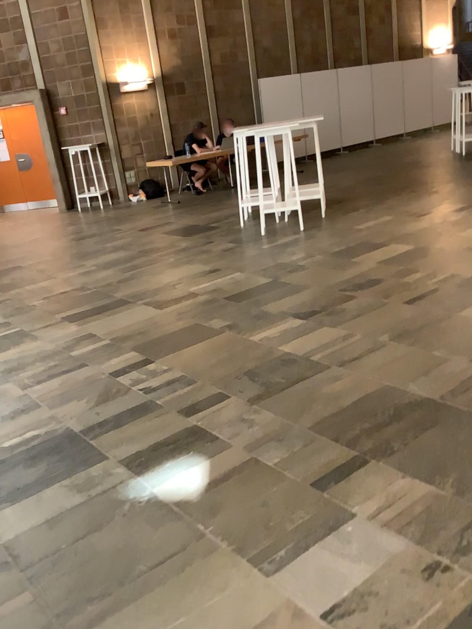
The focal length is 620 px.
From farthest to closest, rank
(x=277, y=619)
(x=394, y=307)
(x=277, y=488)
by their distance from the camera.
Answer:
(x=394, y=307) > (x=277, y=488) > (x=277, y=619)

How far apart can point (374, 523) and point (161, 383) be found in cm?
169

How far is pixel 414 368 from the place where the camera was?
338cm

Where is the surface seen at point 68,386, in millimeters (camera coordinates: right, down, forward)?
(-1014, 437, 3704)

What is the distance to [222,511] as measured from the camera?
7.85ft

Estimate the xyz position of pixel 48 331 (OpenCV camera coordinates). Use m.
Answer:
(-1.46, 0.13, 4.76)

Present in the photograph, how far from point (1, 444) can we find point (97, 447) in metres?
0.55

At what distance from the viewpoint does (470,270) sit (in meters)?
4.78

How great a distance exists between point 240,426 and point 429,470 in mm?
920

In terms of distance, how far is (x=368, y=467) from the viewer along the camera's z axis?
100 inches

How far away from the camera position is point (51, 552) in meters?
2.27

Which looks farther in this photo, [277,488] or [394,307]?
[394,307]

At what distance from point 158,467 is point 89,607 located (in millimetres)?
800

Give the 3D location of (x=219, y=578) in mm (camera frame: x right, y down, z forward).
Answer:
(-54, 882, 2052)

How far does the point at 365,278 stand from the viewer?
494 cm

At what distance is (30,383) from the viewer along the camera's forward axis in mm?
3821

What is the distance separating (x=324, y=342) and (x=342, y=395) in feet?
2.38

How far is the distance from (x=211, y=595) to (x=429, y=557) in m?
0.72

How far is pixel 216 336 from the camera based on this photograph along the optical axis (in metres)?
4.21

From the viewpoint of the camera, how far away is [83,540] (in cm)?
231

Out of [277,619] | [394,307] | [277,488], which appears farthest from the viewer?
[394,307]

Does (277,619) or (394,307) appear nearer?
(277,619)
